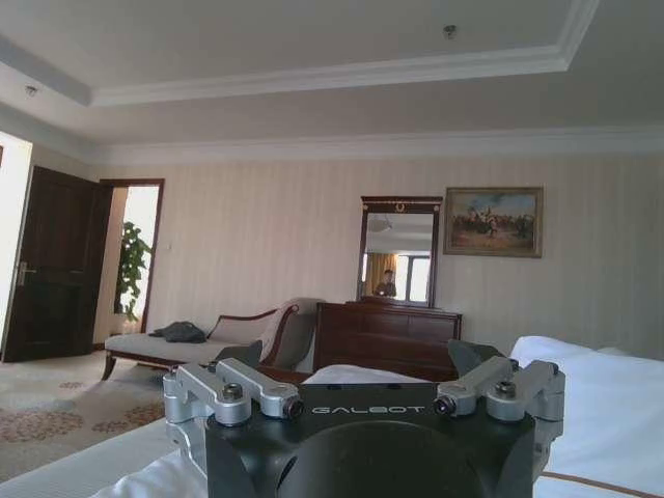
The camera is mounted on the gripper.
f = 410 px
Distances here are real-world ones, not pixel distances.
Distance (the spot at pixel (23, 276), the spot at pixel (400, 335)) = 3.69 m
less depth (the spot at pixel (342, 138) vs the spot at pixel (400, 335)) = the spot at pixel (400, 335)
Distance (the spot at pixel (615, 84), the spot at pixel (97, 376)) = 4.72 m
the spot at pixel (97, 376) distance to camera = 3.70 m
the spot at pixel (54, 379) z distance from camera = 3.46 m
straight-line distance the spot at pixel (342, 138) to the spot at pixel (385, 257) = 1.24 m
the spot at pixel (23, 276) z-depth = 3.99 m
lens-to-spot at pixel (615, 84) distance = 2.71 m
